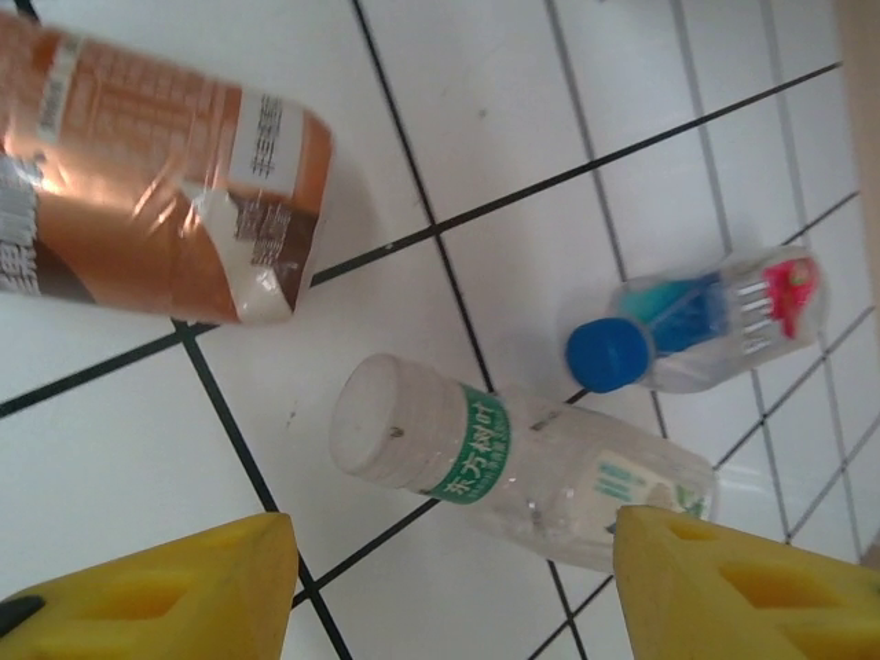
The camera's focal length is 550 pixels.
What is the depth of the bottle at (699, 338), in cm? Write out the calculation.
True span ≈ 5.0 cm
Edge pixels: (686, 277), (710, 387)
Span in the image = √((710 − 686)² + (387 − 277)²) = 113 px
Distance = focal length × true span ÷ span in the image = 550 × 5.0 ÷ 113 = 24.3 cm
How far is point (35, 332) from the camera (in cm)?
14.6
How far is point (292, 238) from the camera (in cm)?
12.3
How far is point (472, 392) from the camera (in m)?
0.182
